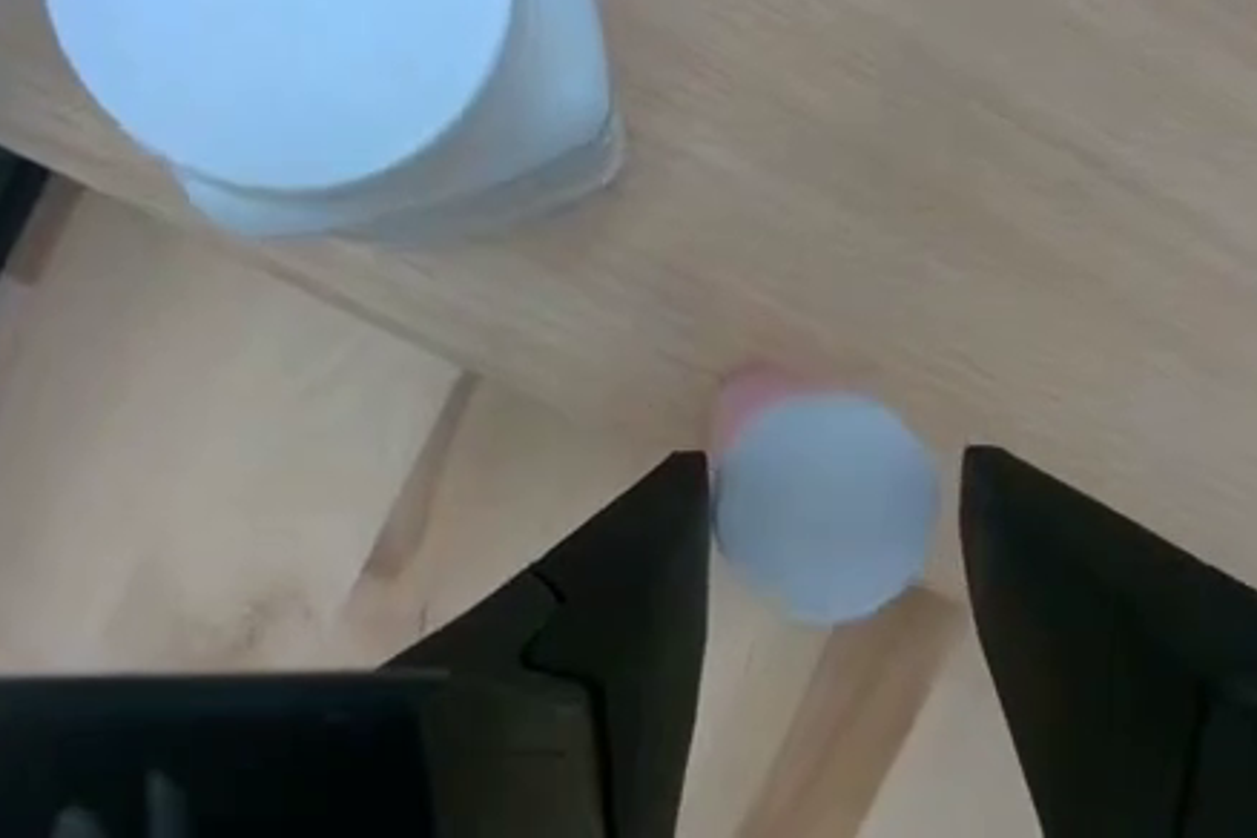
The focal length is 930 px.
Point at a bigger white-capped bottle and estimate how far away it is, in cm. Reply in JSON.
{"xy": [305, 15], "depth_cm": 7.6}
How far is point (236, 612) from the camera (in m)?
0.203
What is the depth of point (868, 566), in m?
0.106
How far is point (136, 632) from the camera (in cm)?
20.1
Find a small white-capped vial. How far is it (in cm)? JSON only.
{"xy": [822, 509], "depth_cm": 10.6}
